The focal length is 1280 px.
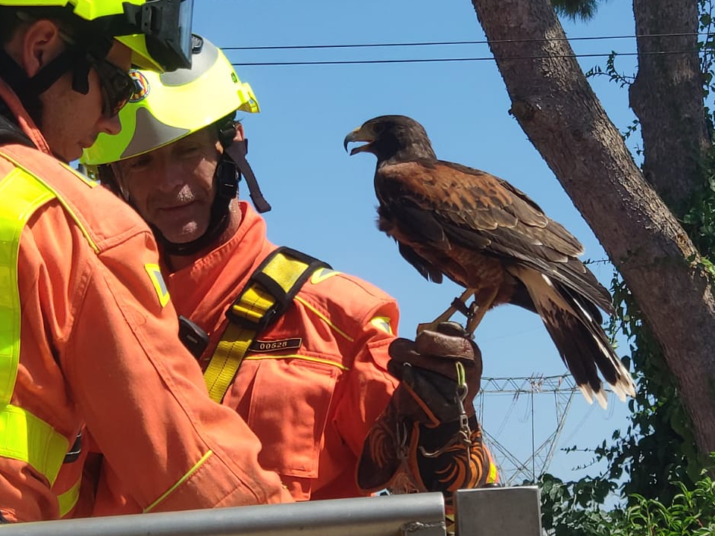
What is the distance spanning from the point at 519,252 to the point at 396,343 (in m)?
1.49

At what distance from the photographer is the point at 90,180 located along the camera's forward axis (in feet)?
6.67

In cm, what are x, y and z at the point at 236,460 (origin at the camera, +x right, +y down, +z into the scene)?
(-19, 30, 198)

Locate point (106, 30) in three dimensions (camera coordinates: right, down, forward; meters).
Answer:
(-0.45, -0.43, 2.28)

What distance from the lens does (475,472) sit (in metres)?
3.18

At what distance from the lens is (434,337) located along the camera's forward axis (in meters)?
3.03

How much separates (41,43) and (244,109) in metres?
1.67

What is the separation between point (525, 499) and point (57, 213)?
2.61 ft

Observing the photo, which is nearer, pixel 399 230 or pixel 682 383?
pixel 399 230

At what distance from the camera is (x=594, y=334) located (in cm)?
484

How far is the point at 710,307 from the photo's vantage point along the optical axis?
1105cm

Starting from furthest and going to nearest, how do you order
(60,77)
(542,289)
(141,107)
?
1. (542,289)
2. (141,107)
3. (60,77)

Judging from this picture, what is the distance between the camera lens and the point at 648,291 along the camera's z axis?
1097 cm

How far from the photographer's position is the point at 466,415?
317 centimetres

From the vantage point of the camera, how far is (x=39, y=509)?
1975 mm

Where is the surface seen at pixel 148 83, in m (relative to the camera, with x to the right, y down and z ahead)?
(-0.60, -0.53, 3.61)

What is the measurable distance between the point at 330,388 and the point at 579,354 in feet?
6.08

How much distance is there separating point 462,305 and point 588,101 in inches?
263

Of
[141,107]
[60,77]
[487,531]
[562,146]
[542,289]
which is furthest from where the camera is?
[562,146]

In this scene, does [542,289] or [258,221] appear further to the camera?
[542,289]

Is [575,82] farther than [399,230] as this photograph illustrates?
Yes

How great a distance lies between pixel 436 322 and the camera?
3.17m

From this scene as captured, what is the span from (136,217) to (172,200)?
1509 millimetres
